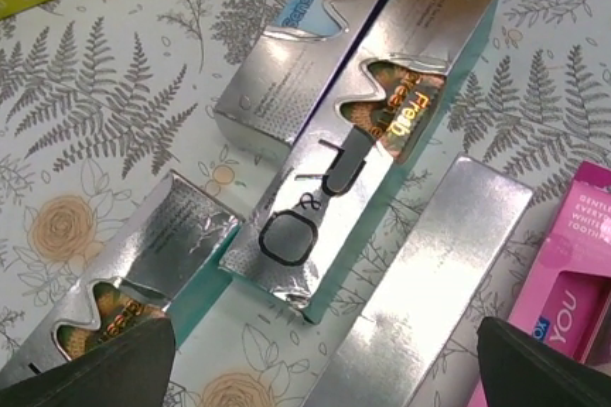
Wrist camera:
Right or left? Which way must the magenta box at pixel [590, 246] be moved for it to appear horizontally centred in the photo?
(a) left (b) right
a
If the gripper moves 200 mm forward, will its fingertips overshoot the magenta box at pixel [590, 246]?
(a) No (b) Yes
b
